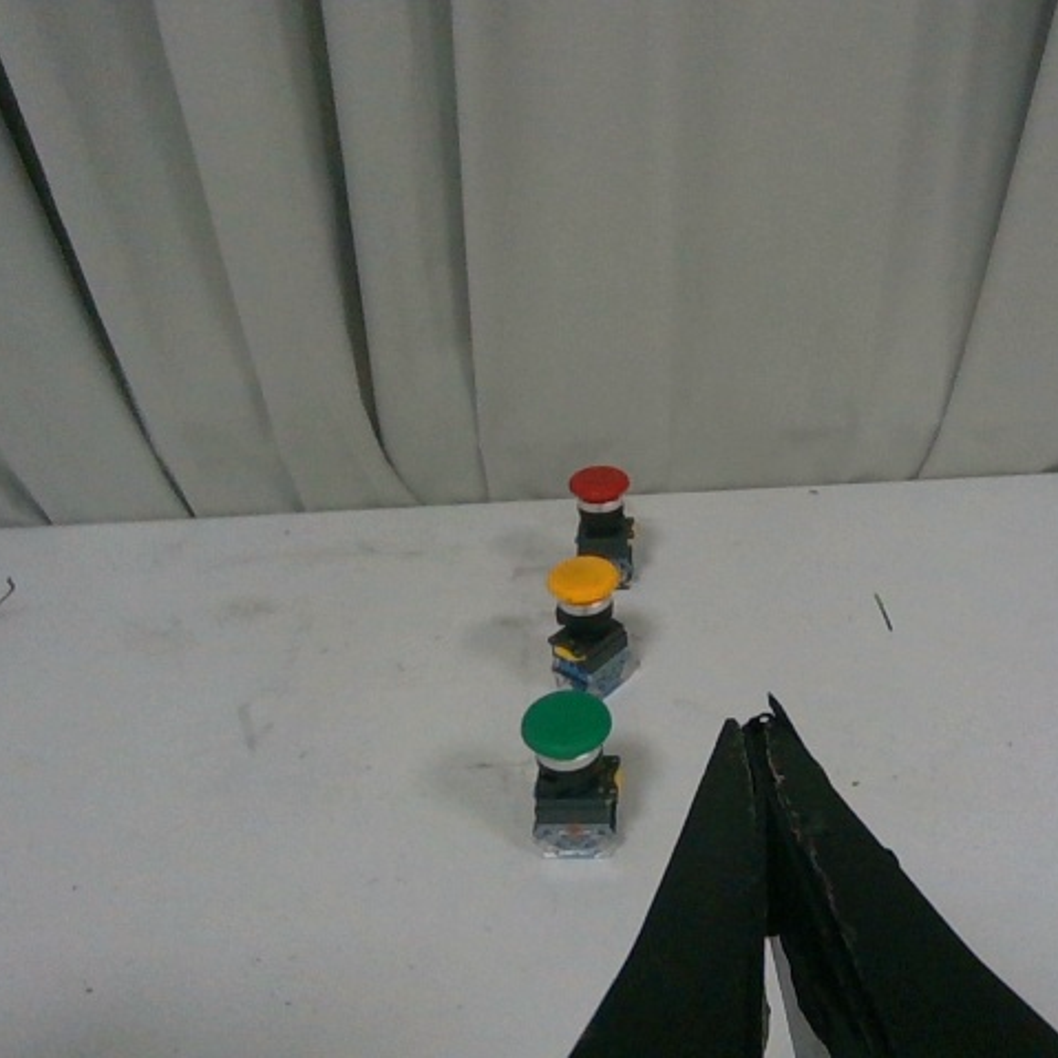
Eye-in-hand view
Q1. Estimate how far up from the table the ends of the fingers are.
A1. 26.6cm.

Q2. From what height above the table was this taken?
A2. 33.9cm.

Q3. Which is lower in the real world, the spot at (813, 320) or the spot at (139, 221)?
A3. The spot at (813, 320).

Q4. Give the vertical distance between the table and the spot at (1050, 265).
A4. 17.4cm.

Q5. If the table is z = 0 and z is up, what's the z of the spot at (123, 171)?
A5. 25.5cm.

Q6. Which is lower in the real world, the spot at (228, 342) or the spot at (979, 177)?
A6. The spot at (228, 342).

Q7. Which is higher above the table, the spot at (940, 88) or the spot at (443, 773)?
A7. The spot at (940, 88).

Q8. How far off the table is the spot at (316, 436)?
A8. 7.3cm.

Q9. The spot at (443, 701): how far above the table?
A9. 0.0cm.

